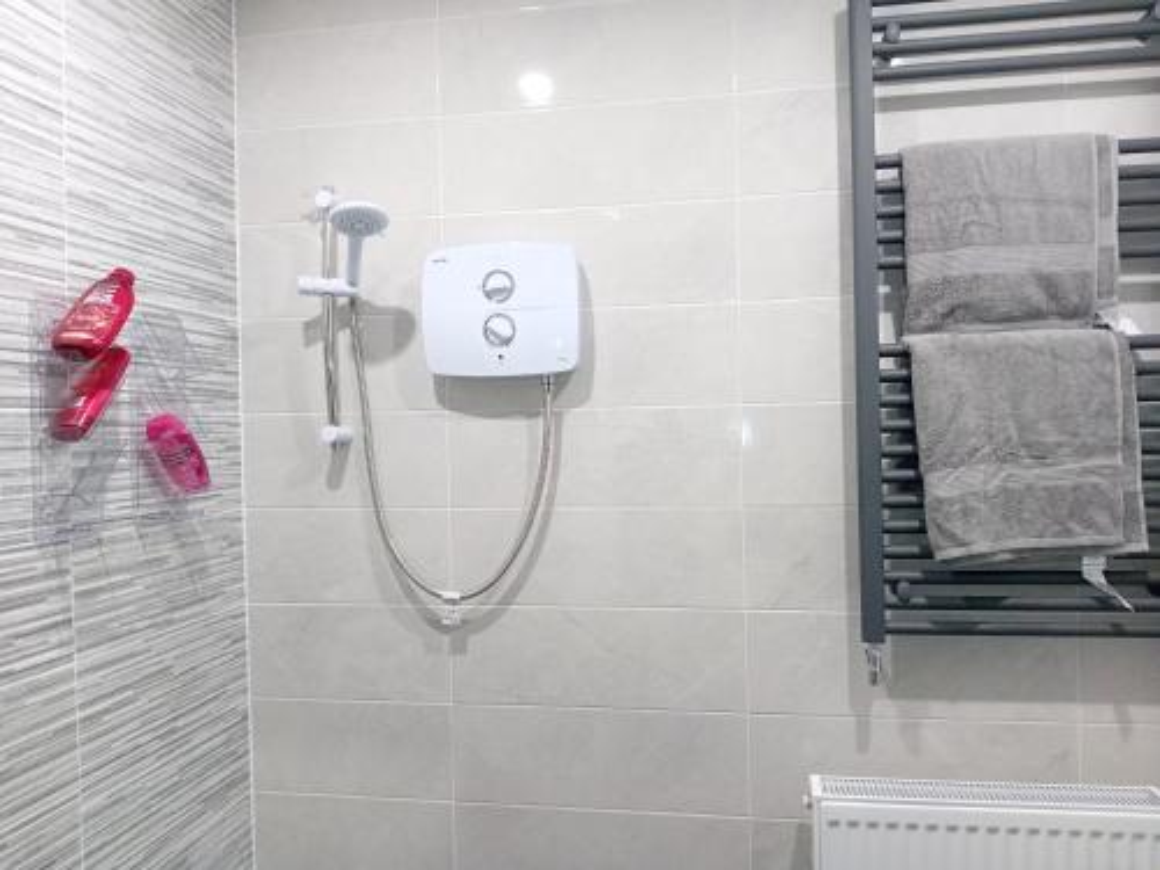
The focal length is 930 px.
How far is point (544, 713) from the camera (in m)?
1.988
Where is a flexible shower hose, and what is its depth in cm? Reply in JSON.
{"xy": [379, 486], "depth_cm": 202.5}
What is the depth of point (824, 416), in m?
1.902
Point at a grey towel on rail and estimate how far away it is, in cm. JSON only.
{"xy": [1028, 444], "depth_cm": 173.9}
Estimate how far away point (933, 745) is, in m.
1.882
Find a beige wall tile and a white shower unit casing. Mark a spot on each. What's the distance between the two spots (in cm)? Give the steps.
Beige wall tile: pixel (590, 156), depth ≈ 195.8 cm
White shower unit casing: pixel (502, 309), depth ≈ 189.0 cm
Difference in the image plane ≈ 37.8 cm
Depth difference = 195.8 − 189.0 = 6.8 cm
Distance = √(difference in the image plane² + depth difference²) = √(37.8² + 6.8²) = 38.4 cm
